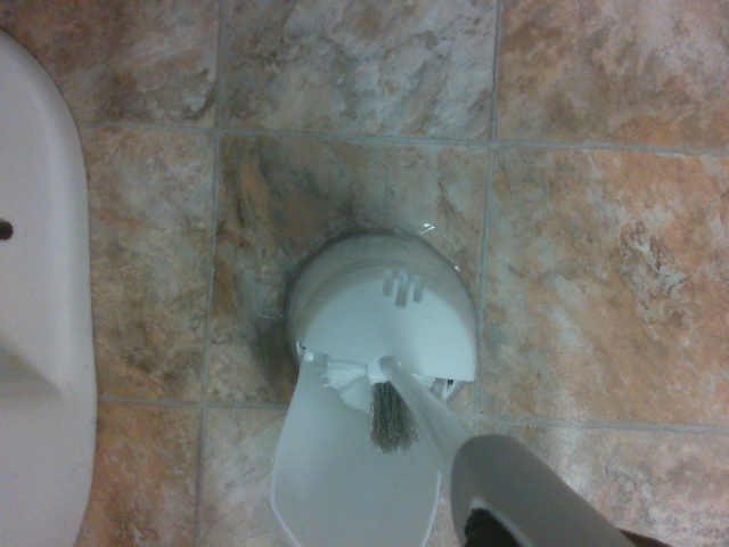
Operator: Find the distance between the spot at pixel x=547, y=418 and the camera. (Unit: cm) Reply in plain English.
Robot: The estimated depth of the spot at pixel x=547, y=418 from the camera is 49cm.
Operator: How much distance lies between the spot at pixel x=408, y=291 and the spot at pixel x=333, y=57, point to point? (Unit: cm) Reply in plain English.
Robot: The straight-line distance between the spot at pixel x=408, y=291 and the spot at pixel x=333, y=57 is 22cm.
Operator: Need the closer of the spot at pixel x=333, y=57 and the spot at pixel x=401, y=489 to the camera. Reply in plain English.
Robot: Comparing the spot at pixel x=333, y=57 with the spot at pixel x=401, y=489, the nearer to the camera is the spot at pixel x=401, y=489.
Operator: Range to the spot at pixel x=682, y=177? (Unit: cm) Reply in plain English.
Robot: Looking through the camera, the spot at pixel x=682, y=177 is about 48cm away.
